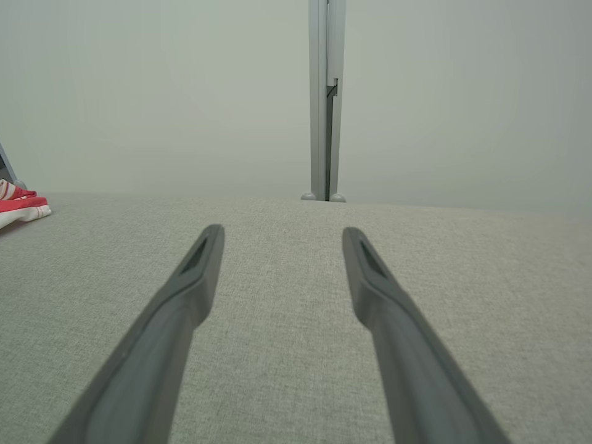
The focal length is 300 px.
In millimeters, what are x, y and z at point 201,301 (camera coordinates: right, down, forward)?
(-26, 21, 81)

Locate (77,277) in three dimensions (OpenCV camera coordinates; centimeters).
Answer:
(-21.7, 5.5, 28.9)

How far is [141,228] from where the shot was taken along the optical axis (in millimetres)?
370

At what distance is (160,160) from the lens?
785mm

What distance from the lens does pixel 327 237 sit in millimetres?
342

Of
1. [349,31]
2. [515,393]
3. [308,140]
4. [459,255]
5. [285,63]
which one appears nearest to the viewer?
[515,393]

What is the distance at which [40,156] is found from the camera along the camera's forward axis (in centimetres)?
86.8

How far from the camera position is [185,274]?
3.25 inches

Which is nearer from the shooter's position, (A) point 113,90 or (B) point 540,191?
(B) point 540,191

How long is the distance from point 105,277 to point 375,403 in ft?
0.857

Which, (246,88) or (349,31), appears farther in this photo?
(246,88)

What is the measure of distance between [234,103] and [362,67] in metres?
0.285

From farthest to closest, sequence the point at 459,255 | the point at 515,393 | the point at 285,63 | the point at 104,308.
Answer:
the point at 285,63
the point at 459,255
the point at 104,308
the point at 515,393

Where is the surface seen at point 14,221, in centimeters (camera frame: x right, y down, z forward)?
(-40.2, 0.0, 40.6)

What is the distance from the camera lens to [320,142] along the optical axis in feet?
2.237

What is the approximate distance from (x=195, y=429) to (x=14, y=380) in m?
0.142

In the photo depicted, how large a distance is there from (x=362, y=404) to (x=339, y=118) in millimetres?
575

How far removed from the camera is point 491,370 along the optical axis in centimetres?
19.7

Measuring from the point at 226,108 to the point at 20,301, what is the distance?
0.546 metres

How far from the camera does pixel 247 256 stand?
0.309 m

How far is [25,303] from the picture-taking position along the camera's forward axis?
0.258 meters

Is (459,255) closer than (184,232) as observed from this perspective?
Yes

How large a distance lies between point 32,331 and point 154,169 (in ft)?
2.105
